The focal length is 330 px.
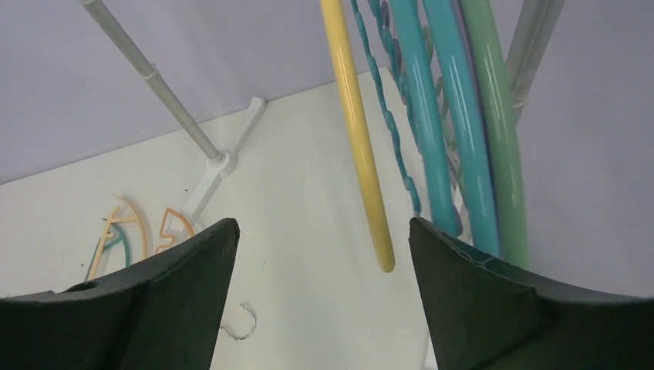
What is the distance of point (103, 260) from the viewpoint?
64.2cm

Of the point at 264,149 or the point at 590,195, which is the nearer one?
the point at 590,195

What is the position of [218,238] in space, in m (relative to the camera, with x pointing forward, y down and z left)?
(0.122, 0.019, 0.039)

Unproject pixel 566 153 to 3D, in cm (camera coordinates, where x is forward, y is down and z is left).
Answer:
(37.8, -3.8, -27.6)

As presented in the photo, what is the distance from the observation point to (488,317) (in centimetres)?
7.7

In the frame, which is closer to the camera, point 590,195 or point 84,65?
point 590,195

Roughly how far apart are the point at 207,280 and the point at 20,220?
0.89 meters

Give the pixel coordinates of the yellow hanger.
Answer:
(359, 139)

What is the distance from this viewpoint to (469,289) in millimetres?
87

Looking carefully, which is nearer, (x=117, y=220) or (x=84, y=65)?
(x=84, y=65)

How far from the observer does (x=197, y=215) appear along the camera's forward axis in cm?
65.4

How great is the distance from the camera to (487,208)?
0.13m

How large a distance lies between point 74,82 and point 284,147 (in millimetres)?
424

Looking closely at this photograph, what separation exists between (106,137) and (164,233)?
30.1 centimetres

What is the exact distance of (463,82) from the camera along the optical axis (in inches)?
5.08

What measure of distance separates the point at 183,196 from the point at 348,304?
40.4 cm

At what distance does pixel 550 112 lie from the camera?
1.260 feet

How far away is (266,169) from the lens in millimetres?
692
